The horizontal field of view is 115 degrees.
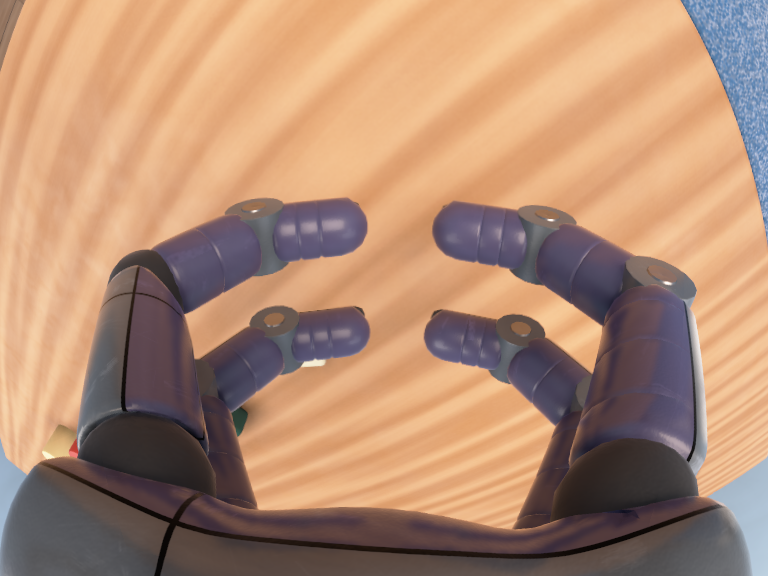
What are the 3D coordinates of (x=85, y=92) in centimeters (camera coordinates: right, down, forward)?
(-17.4, -11.4, 15.4)

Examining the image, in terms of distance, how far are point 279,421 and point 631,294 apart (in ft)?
0.943

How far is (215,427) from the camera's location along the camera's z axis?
0.314 ft

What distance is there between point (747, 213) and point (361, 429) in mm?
331

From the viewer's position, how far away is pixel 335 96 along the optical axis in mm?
160

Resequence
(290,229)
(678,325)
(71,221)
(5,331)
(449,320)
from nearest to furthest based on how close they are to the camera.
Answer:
(678,325)
(290,229)
(449,320)
(71,221)
(5,331)

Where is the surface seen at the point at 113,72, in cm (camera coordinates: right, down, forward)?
(-14.9, -11.9, 14.9)

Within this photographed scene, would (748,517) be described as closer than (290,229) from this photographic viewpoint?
No

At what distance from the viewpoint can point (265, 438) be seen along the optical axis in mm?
315

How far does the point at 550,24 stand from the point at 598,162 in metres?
0.073

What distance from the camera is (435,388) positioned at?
0.262m

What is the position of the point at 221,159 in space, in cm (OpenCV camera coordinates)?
(-8.5, -6.7, 17.9)

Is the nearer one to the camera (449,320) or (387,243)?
(449,320)

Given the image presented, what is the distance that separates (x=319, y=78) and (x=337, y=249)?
94 mm

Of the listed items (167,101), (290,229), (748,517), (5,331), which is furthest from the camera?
(748,517)

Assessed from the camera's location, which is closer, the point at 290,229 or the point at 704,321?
the point at 290,229

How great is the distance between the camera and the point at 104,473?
0.033m

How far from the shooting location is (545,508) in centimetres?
7.5

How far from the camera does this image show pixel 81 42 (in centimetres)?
13.7

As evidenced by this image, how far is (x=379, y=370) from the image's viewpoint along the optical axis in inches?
10.03

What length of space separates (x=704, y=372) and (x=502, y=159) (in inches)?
10.73

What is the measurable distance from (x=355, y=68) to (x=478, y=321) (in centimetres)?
12.2

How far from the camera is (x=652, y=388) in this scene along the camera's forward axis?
4.8 centimetres
